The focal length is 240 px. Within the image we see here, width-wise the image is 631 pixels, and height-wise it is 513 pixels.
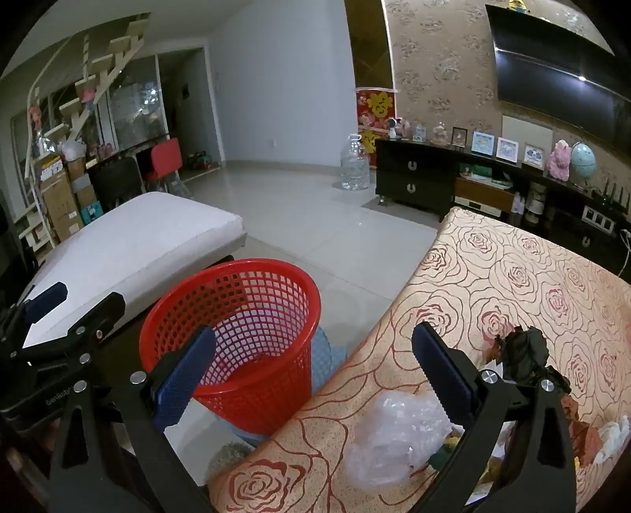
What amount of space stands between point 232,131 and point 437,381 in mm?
3597

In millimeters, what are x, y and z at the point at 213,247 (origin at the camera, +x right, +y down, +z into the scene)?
(-227, -29, 523)

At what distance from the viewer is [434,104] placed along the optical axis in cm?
126.9

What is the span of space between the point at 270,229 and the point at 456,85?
158.2 cm

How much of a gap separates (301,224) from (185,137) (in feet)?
13.08

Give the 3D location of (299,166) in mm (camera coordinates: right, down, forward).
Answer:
(-151, -986, 2429)

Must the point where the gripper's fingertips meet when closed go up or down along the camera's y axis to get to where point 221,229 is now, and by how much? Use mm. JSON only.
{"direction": "up", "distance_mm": 108}

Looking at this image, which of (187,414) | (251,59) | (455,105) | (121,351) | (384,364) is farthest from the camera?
(251,59)

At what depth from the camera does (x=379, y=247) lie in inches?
45.15

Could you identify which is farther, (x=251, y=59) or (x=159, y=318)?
(x=251, y=59)

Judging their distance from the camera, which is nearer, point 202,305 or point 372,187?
point 202,305

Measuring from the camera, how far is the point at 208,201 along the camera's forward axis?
6.800ft

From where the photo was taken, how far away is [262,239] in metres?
1.34

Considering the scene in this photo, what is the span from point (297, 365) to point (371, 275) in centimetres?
82.3

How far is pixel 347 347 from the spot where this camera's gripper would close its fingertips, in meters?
0.64

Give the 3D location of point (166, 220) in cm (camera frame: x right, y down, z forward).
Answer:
(-40.7, -11.0, 58.1)

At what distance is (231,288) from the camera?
33.5 centimetres

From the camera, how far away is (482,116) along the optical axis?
1.08 meters

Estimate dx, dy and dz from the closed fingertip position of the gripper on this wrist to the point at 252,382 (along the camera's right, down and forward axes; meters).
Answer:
(-0.046, 0.055, 0.032)

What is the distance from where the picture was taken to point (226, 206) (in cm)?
186.3

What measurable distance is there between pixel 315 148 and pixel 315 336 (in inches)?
85.01

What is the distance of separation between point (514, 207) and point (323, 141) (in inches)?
67.15

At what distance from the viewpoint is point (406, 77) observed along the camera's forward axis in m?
1.28

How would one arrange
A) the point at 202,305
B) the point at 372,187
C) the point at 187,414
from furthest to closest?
the point at 372,187, the point at 187,414, the point at 202,305

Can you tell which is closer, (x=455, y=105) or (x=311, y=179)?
(x=455, y=105)

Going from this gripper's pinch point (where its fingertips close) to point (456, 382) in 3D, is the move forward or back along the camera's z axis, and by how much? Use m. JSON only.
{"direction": "back", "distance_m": 0.064}

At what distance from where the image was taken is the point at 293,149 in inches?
94.66
